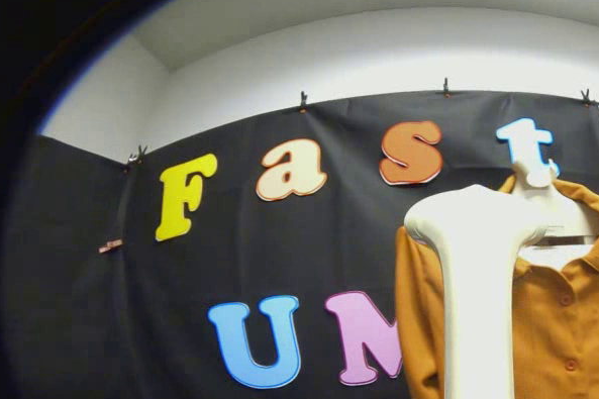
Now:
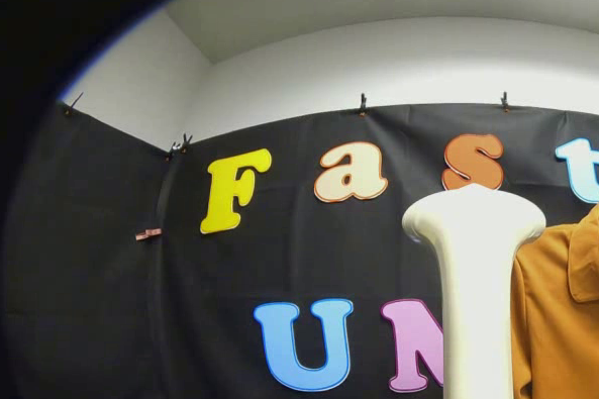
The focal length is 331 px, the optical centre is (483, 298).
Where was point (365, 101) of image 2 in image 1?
[305, 98]
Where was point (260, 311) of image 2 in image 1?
[213, 312]
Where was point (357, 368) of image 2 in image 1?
[307, 363]
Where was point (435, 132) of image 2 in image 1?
[373, 123]
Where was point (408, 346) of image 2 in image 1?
[354, 339]
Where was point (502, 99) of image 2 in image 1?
[443, 85]
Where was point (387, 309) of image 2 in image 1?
[330, 303]
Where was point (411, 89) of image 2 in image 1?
[351, 82]
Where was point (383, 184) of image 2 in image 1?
[322, 178]
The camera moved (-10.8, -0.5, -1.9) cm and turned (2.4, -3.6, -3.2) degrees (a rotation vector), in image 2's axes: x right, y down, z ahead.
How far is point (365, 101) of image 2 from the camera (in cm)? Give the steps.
Same point in image 1: (305, 98)
Lens distortion: too large to triangulate
Depth by eye ≈ 91.8 cm
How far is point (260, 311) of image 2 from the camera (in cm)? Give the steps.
Same point in image 1: (213, 312)
Lens distortion: too large to triangulate
Depth by eye ≈ 82.6 cm
